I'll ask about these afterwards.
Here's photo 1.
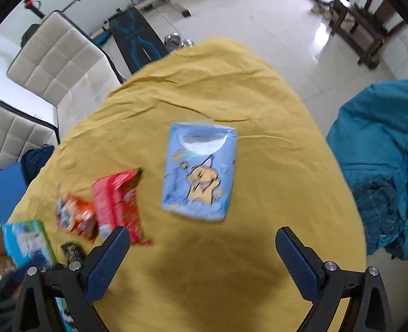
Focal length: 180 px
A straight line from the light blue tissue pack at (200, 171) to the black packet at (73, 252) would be 26.5 cm long.
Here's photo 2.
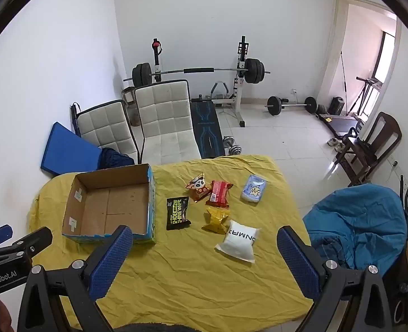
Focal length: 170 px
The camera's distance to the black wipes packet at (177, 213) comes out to 57.2 cm.
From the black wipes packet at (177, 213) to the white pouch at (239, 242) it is 23.0 cm.
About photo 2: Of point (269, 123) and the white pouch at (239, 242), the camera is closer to the white pouch at (239, 242).
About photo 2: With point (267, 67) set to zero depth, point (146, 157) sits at -85.3 cm.
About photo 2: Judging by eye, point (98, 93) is 128.5 cm from the camera.
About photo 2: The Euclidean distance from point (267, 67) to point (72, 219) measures 259.0 cm.
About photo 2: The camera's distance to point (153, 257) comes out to 47.4 cm.
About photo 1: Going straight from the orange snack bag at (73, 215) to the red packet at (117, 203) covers 7.4 cm.
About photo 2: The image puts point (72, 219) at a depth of 47.9 cm.
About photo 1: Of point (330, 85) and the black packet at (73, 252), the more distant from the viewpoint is point (330, 85).
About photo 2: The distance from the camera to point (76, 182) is 54.8 cm.
